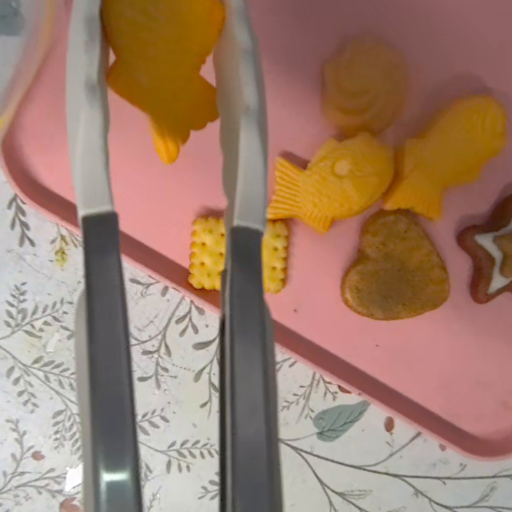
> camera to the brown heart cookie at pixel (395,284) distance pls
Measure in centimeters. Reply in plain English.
The z-distance from the camera to the brown heart cookie at pixel (395,284) is 23.7 centimeters.
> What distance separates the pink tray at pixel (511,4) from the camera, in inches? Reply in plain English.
The range from the camera to the pink tray at pixel (511,4) is 9.2 inches.
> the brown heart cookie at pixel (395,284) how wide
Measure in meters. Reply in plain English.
The span of the brown heart cookie at pixel (395,284) from edge to edge is 0.045 meters.
